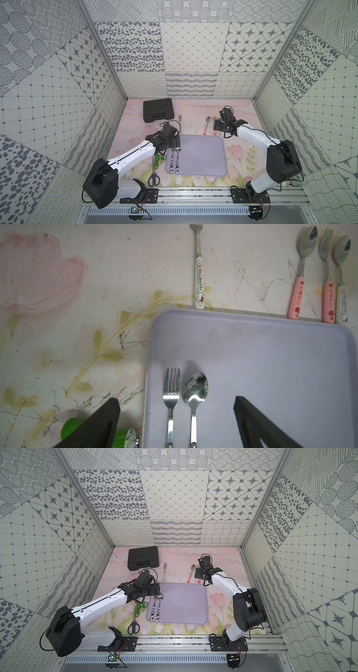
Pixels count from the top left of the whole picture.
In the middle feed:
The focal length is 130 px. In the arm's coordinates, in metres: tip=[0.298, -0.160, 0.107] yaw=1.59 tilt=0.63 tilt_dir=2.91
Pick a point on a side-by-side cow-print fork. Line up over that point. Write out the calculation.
Side-by-side cow-print fork: at (172, 395)
Spot straight below the gripper: (166, 380)
Gap right in the image: about 0.008 m
Gap up in the image: about -0.020 m
Image right, in the arm's axes = (cos(yaw), sin(yaw)) = (cos(1.59), sin(1.59)) = (-0.019, 1.000)
Image up, in the arm's axes = (-sin(yaw), cos(yaw)) = (-1.000, -0.019)
Move = gap right * image right + gap up * image up = 0.008 * (-0.019, 1.000) + (-0.020) * (-1.000, -0.019) = (0.020, 0.008) m
New position = tip + move = (0.298, -0.160) + (0.020, 0.008) = (0.318, -0.152) m
Length of the move = sqrt(0.020^2 + 0.008^2) = 0.022 m
Lined up before moving (within 0.02 m)? 0.022 >= 0.02, so no
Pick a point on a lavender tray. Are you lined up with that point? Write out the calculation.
Lavender tray: at (271, 369)
Spot straight below the gripper: (166, 380)
Gap right in the image: about 0.177 m
Gap up in the image: about 0.010 m
Image right, in the arm's axes = (cos(yaw), sin(yaw)) = (cos(1.59), sin(1.59)) = (-0.019, 1.000)
Image up, in the arm's axes = (-sin(yaw), cos(yaw)) = (-1.000, -0.019)
Move = gap right * image right + gap up * image up = 0.177 * (-0.019, 1.000) + 0.010 * (-1.000, -0.019) = (-0.013, 0.177) m
New position = tip + move = (0.298, -0.160) + (-0.013, 0.177) = (0.285, 0.017) m
Length of the move = sqrt((-0.013)^2 + 0.177^2) = 0.177 m
Lined up (within 0.02 m)? 0.177 >= 0.02, so no
